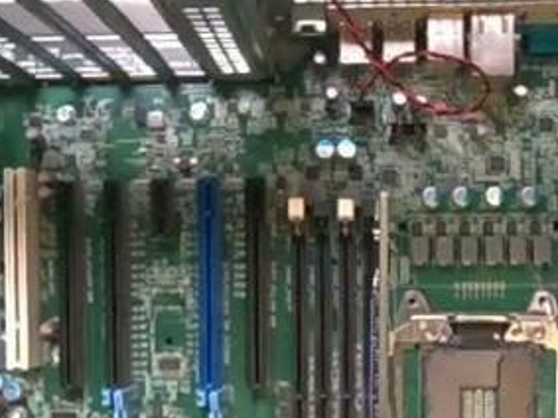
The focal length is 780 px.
In this image, the depth of point 123,208 is roughly 0.346 m.
In this image, the depth of point 314,85 is roughly 0.344 m.
In this image, the depth of the CPU socket at 476,405 is roughly 0.326 m.
In this image, the depth of point 555,239 is roughly 0.329 m.
In this image, the depth of point 148,211 is roughly 0.344 m.
In this image, the depth of point 10,2 is roughly 0.252 m.
The depth of point 154,286 is 0.343 m.
By my estimate, point 79,338 is 0.339 m from the camera.
